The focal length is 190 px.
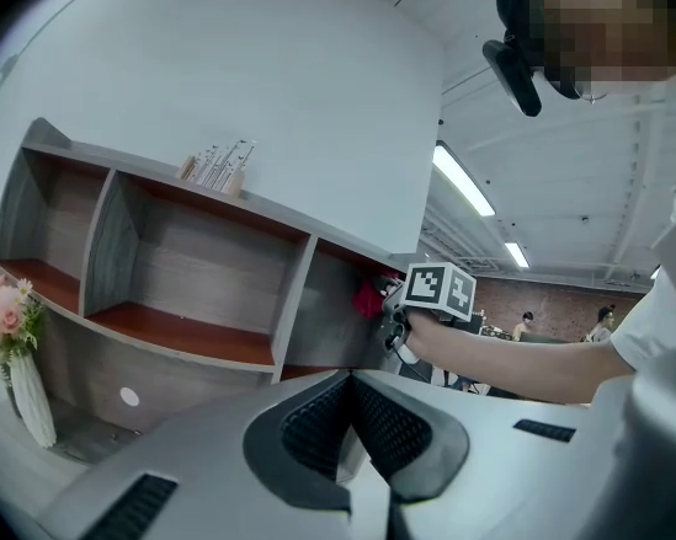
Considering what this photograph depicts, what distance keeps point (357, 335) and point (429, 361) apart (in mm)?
254

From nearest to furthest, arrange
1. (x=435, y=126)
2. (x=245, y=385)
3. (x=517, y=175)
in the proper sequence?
(x=245, y=385) < (x=435, y=126) < (x=517, y=175)

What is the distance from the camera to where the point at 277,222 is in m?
0.259

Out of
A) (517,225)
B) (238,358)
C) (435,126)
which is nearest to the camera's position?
(238,358)

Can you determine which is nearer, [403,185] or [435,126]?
[403,185]

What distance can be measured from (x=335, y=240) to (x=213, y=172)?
238 mm

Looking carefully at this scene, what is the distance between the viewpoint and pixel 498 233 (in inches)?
100.49

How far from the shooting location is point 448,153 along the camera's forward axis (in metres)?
1.254

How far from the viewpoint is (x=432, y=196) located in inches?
104.32

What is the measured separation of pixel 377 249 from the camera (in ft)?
1.588

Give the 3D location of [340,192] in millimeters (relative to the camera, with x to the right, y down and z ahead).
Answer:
(4, -189, 436)

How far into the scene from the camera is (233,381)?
0.339 metres

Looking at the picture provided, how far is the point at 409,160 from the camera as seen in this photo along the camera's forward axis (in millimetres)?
529

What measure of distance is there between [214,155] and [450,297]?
435mm

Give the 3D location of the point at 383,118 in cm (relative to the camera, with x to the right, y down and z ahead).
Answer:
(13.1, -47.6, 48.0)

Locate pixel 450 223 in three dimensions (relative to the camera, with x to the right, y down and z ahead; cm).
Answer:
(208.3, -90.4, 307.5)

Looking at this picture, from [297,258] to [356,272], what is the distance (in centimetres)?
19.1

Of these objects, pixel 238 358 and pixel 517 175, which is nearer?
pixel 238 358

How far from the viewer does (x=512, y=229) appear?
2.523 m

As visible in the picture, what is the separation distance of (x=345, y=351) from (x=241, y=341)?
258mm

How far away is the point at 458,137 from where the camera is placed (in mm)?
1459

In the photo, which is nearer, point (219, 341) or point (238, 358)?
point (238, 358)

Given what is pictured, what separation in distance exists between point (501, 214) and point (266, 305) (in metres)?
3.544
